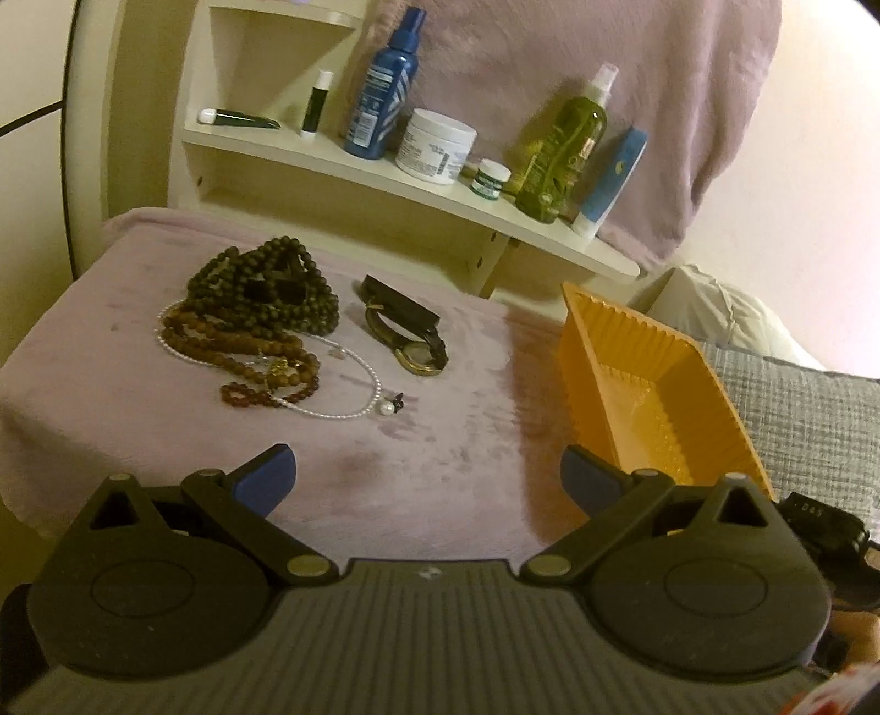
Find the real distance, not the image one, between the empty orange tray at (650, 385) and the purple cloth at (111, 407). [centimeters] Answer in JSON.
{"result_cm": 50.9}
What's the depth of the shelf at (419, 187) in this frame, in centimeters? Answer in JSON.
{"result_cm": 33.6}
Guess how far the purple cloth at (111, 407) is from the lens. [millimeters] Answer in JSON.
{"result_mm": 187}
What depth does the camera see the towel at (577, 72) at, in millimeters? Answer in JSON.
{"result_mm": 315}
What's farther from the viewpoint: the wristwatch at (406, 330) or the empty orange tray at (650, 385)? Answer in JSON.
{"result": "empty orange tray"}
